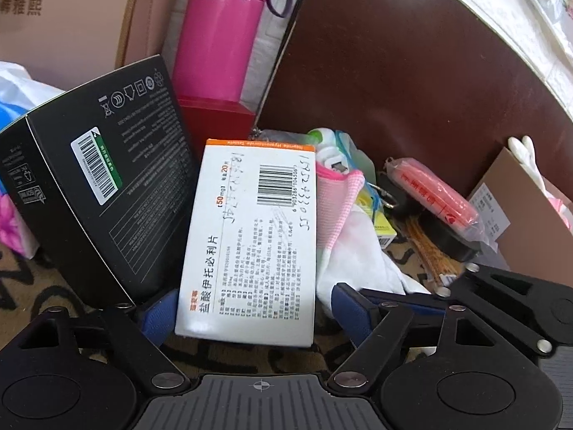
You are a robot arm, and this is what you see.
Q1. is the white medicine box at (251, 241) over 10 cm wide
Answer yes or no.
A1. no

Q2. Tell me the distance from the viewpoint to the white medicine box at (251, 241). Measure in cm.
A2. About 15.7 cm.

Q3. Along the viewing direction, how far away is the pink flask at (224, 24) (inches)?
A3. It's 8.2 in away.

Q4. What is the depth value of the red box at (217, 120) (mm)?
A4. 217 mm.

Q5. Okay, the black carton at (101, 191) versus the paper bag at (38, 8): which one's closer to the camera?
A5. The black carton is the nearer one.

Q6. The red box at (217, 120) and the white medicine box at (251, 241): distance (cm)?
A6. Approximately 10.5 cm.

